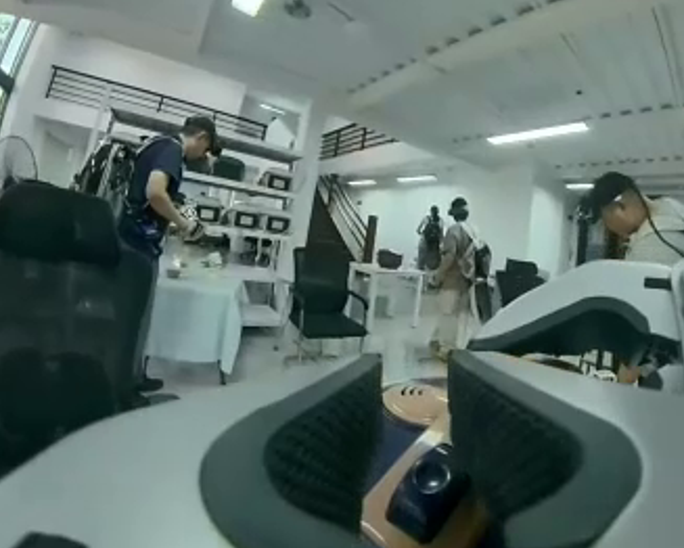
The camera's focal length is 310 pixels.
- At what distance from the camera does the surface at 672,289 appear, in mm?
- 97 mm
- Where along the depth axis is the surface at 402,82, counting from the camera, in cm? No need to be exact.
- 272 cm
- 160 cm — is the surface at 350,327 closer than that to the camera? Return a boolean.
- false
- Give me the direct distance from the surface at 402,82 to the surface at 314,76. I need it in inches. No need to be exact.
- 43 in
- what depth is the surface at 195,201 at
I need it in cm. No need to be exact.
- 277 cm
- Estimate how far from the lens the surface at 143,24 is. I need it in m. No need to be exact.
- 2.26 m
